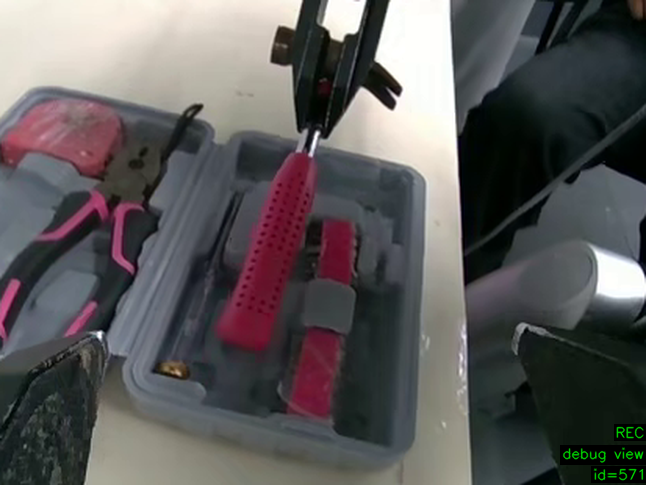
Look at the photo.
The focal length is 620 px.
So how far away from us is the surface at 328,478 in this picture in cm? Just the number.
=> 23.5
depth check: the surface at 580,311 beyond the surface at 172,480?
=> yes
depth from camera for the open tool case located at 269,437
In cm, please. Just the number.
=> 23.3
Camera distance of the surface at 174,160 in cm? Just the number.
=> 33.4
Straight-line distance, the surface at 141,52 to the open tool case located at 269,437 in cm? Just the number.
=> 33.3
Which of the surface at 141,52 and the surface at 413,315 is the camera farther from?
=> surface at 141,52
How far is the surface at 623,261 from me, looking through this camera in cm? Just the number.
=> 46.0
